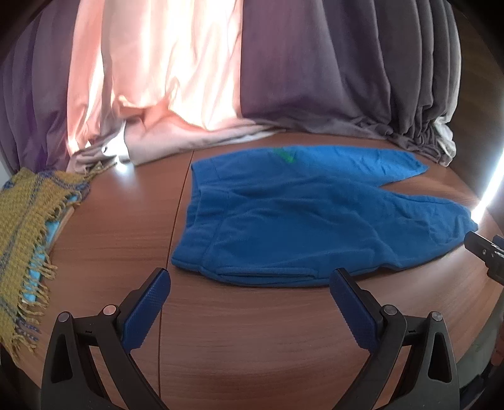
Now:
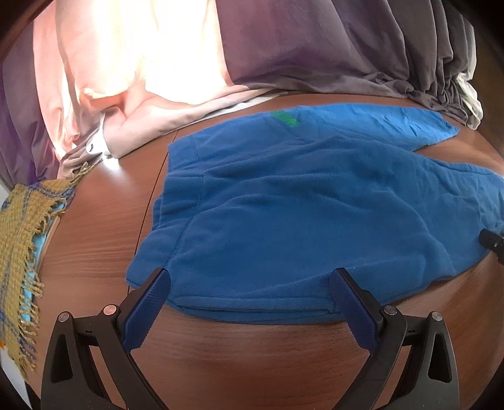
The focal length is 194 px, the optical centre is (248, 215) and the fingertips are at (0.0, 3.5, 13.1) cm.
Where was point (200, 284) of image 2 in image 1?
[233, 260]
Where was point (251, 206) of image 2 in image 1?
[264, 215]
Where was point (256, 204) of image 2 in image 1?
[267, 215]
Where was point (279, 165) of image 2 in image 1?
[282, 191]
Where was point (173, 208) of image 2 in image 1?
[205, 212]
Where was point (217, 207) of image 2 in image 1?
[241, 214]
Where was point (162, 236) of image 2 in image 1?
[201, 230]
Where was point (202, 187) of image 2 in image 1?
[228, 200]
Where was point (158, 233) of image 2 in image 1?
[198, 228]
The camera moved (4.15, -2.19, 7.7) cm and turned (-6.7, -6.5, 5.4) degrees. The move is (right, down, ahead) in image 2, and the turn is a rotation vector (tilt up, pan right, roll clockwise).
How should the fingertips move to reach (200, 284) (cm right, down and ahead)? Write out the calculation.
Match in image 1: (233, 260)
Lens distortion: small
Without the rotation = (233, 260) rotated by (6.7, 6.5, -5.4) degrees = (258, 237)
Disparity in x = 258 - 200 = 58 px
Pixels from centre = 258 - 248 = 10 px
Depth = (focal length · move right - pixels from centre · move ahead) / disparity = (194 · 4.15 - 10 · 7.7) / 58 = (805.1 - 77) / 58 = 728.1 / 58 = 12.6 cm
Right of the camera ≈ -3.4 cm
Down from the camera ≈ 4.8 cm
From the fingertips = (right, down, depth) - fingertips = (-3.4, 4.8, 12.6) - (0.0, 3.5, 13.1) = (-3.4, 1.3, -0.5) cm
Between the fingers? maybe
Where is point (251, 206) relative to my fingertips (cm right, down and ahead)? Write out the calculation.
Match in image 1: (264, 215)
Lens distortion: small
Without the rotation = (264, 215) rotated by (6.7, 6.5, -5.4) degrees = (286, 189)
Disparity in x = 286 - 251 = 35 px
Pixels from centre = 286 - 248 = 38 px
Depth = (focal length · move right - pixels from centre · move ahead) / disparity = (194 · 4.15 - 38 · 7.7) / 35 = (805.1 - 292.6) / 35 = 512.5 / 35 = 14.6 cm
Right of the camera = (x - centre x) · depth / focal length = (251 - 248) · 14.6 / 194 = 0.2 cm
Down from the camera = (y - centre y) · depth / focal length = (206 - 215) · 14.6 / 194 = -0.7 cm
From the fingertips = (right, down, depth) - fingertips = (0.2, -0.7, 14.6) - (0.0, 3.5, 13.1) = (0.2, -4.2, 1.5) cm
Between the fingers? no
